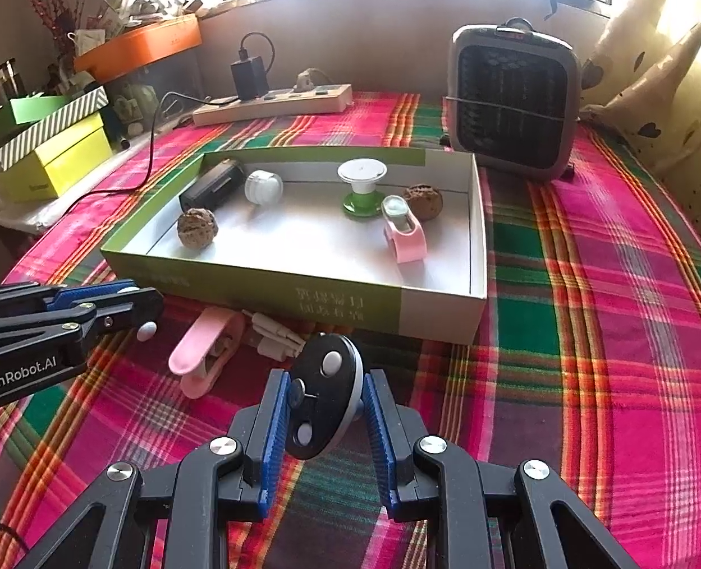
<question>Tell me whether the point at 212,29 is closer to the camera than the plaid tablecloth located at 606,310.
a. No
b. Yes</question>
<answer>a</answer>
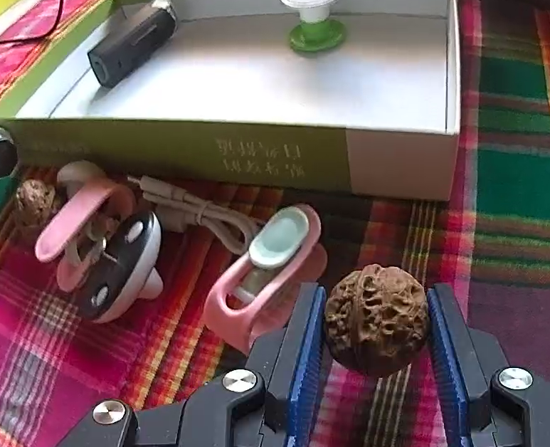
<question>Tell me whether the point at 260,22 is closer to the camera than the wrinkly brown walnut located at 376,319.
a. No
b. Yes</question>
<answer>a</answer>
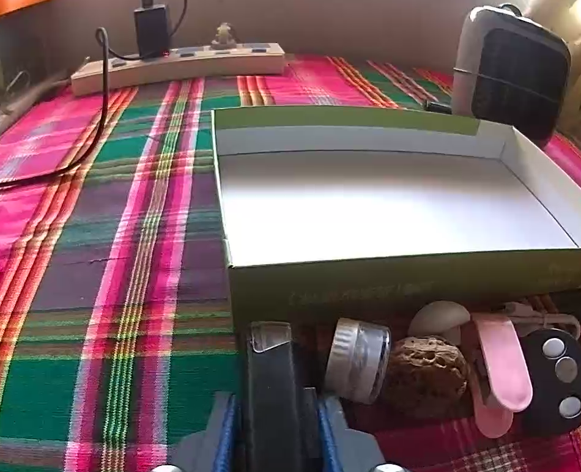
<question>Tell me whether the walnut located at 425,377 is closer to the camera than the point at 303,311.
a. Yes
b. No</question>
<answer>a</answer>
